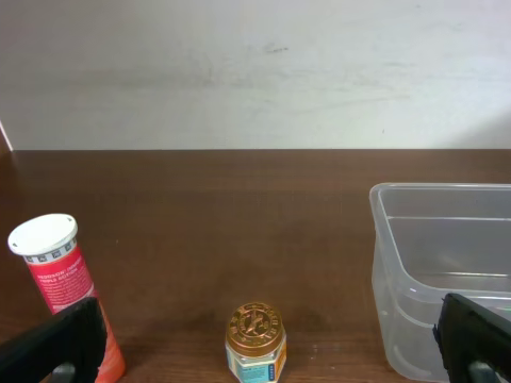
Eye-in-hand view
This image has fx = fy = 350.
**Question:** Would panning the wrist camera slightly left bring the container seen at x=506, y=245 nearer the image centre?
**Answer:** no

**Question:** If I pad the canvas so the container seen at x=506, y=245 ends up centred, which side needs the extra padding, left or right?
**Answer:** right

